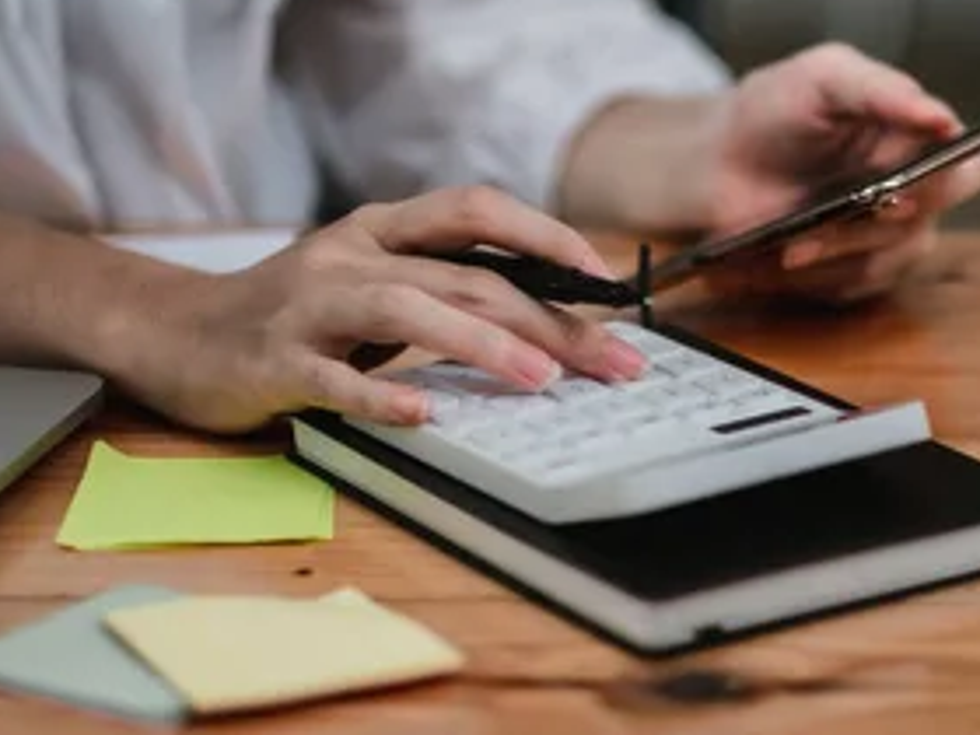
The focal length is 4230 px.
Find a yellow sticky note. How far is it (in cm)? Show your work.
Pixel: (278, 649)
Edge pixels: (106, 624), (463, 659)
Size in pixels = sqrt((463 - 106)**2 + (659 - 624)**2) = 359 px
Real size ~ 8.5 cm
Distance from the camera = focal length * real size / size in pixels = 4230 * 8.5 / 359 = 100.2 cm
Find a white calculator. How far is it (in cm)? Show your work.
Pixel: (635, 435)
Edge pixels: (348, 421), (929, 428)
Size in pixels = sqrt((929 - 348)**2 + (428 - 421)**2) = 581 px
Real size ~ 15.0 cm
Distance from the camera = focal length * real size / size in pixels = 4230 * 15.0 / 581 = 109.2 cm
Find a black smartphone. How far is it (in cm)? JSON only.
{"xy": [834, 204], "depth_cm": 126.7}
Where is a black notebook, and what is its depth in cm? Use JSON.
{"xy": [722, 537], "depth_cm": 104.2}
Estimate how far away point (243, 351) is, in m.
1.171
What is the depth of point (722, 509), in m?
1.059
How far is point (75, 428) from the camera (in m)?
1.195
